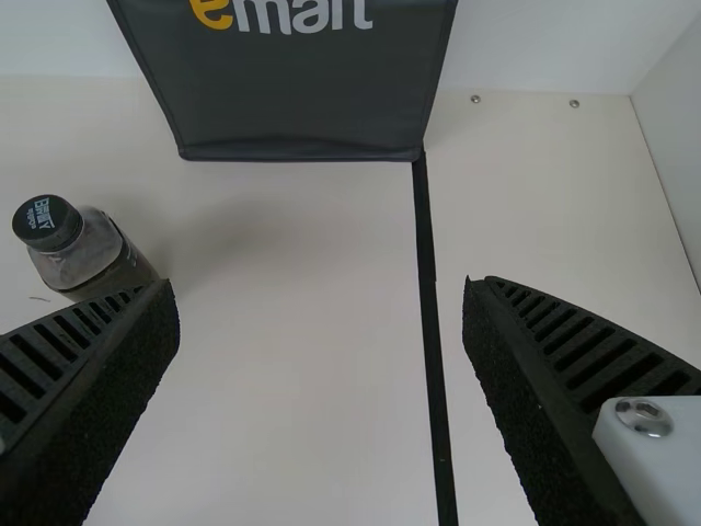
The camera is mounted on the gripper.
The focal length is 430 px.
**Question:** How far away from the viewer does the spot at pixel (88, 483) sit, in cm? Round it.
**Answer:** I'd say 7cm.

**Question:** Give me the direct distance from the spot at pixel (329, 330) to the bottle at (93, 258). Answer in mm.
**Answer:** Estimated: 221mm.

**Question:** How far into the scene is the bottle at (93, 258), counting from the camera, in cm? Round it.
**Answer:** Around 33cm.

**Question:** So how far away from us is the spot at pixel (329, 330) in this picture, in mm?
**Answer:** Close to 442mm.

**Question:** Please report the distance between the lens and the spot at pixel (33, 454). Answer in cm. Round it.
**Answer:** The spot at pixel (33, 454) sits about 6cm away.

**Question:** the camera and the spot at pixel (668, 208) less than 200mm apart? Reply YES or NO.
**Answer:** NO

